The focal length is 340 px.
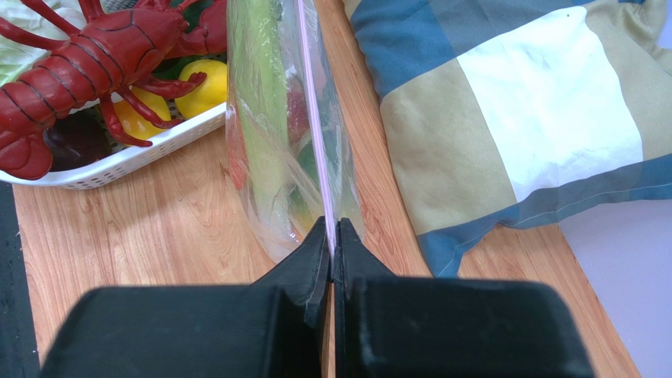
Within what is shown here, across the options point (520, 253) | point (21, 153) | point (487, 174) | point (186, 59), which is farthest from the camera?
point (520, 253)

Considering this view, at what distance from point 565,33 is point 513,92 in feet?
0.262

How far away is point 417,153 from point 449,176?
55 millimetres

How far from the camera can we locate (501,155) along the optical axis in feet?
1.267

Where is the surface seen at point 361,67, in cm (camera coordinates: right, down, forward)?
(4.9, -19.6, 55.0)

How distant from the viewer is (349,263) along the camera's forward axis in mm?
94

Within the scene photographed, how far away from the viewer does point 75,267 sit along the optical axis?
1.075 ft

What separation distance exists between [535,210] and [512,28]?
0.717ft

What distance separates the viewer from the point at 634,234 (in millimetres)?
479

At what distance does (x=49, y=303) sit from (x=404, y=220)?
403mm

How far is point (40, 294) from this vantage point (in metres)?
0.311

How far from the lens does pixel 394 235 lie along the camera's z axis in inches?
18.09

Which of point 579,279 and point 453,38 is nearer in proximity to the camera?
point 453,38

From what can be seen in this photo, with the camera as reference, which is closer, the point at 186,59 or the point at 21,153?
the point at 21,153

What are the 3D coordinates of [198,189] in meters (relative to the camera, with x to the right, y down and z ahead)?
(-0.155, 0.002, 0.394)

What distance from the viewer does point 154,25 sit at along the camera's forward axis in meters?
0.273

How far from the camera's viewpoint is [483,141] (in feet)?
1.287
